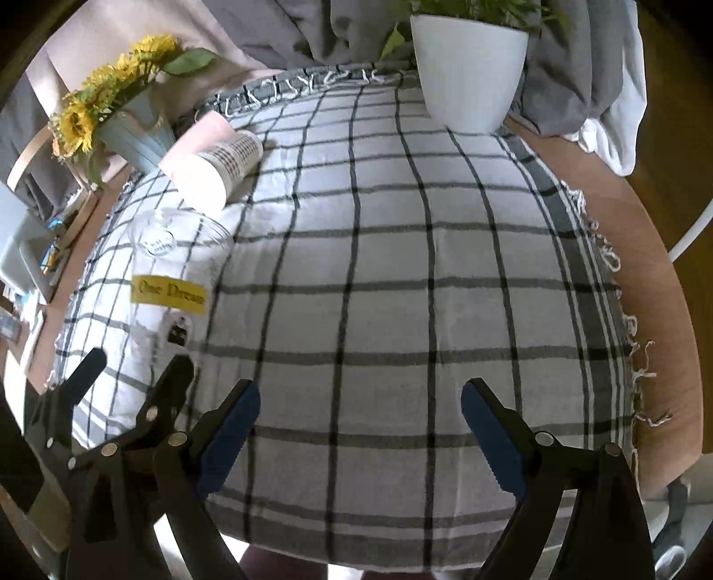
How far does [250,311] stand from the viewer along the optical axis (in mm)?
202

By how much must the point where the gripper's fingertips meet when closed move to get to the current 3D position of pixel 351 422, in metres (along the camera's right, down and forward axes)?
(-0.006, 0.035, 0.029)

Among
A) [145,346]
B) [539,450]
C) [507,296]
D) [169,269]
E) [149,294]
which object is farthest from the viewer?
[169,269]

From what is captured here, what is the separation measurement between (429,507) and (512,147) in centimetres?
36.5

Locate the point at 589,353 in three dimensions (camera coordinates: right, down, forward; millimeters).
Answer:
(173, 35, 151)

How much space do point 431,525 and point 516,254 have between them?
206 mm

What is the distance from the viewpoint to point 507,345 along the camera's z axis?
0.543 ft

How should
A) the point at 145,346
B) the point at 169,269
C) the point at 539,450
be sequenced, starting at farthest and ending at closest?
the point at 169,269
the point at 145,346
the point at 539,450

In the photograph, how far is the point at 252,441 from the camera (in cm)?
15.9

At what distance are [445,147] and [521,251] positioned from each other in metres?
0.16

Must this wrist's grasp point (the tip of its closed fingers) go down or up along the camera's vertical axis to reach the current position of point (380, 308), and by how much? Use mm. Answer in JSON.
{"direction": "up", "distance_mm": 35}

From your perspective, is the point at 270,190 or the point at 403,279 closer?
the point at 403,279

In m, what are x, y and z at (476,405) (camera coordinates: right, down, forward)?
(0.043, 0.037, 0.091)

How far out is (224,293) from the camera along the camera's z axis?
21.3 cm

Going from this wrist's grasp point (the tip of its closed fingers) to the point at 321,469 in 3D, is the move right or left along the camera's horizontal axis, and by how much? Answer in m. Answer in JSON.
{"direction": "left", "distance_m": 0.025}

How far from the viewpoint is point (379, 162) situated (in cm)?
25.9

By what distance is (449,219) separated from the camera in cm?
21.5

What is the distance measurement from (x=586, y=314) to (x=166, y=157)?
0.50 metres

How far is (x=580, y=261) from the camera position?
0.18 meters

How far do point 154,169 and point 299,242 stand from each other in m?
0.44

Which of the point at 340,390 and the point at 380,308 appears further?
the point at 380,308

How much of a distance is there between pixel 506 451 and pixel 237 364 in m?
0.18

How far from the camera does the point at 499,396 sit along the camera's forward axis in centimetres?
15.2

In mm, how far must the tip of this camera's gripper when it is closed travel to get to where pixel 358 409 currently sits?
42

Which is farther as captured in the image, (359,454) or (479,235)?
(479,235)

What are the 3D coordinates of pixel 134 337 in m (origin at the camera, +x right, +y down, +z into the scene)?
(-0.230, 0.032, 0.209)

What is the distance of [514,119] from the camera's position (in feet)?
0.97
